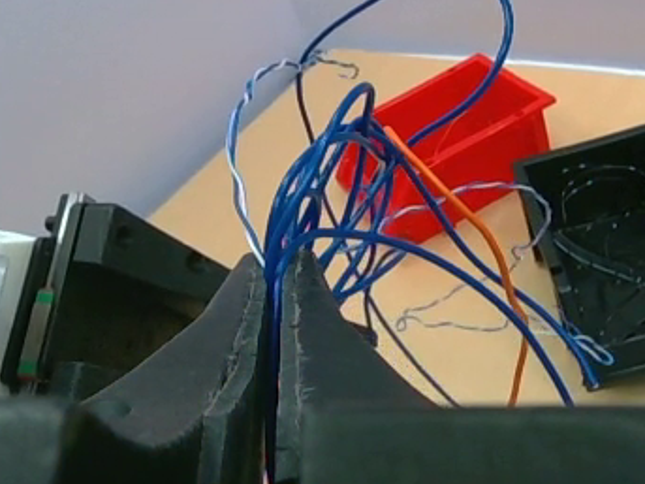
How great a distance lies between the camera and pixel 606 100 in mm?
717

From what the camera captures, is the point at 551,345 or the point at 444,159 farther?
the point at 444,159

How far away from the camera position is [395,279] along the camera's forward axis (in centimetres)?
63.9

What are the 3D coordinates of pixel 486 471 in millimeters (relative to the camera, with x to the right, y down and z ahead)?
(7, 10, 33)

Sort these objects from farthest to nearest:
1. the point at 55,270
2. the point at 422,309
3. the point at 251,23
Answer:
the point at 251,23 → the point at 422,309 → the point at 55,270

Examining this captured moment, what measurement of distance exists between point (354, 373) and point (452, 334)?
50.1cm

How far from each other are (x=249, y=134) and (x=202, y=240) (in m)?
0.18

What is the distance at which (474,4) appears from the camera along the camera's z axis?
809 mm

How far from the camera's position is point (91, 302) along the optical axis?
0.805 feet

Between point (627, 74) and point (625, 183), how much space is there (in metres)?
0.23

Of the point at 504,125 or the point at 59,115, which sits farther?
the point at 59,115

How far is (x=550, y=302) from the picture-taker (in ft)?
1.86

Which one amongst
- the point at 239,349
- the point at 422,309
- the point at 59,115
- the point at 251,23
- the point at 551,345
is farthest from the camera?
the point at 251,23

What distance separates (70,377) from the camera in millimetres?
229

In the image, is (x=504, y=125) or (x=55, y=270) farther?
(x=504, y=125)

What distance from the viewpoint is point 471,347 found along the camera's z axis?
22.07 inches

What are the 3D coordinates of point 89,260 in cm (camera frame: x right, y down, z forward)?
(-7.5, 0.6, 23.8)

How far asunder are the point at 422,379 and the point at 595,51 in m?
0.41

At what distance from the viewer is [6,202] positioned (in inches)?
30.28

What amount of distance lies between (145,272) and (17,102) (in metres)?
0.58

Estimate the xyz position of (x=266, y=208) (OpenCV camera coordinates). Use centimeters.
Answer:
(-5.9, -3.6, 77.3)

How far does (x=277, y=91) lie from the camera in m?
1.00

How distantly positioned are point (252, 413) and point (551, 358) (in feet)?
1.57
